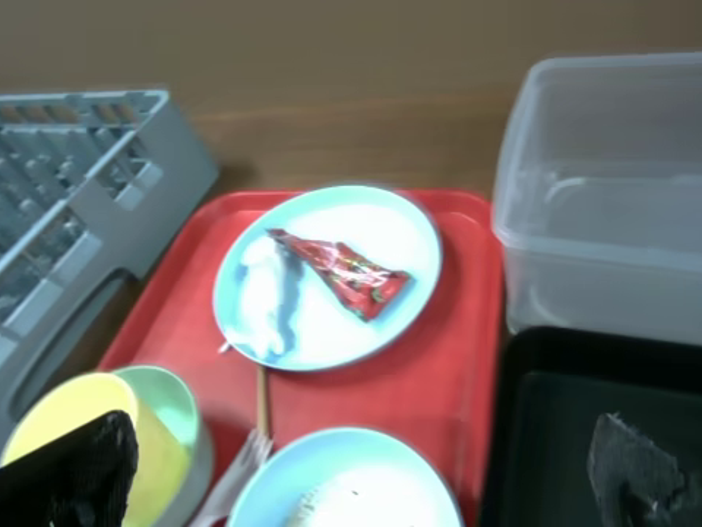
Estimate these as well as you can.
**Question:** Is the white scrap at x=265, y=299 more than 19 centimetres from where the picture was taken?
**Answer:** yes

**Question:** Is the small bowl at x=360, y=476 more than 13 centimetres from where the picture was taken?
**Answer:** yes

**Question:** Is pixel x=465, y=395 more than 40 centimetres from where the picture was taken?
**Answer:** no

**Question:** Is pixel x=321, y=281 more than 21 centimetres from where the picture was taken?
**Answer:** yes

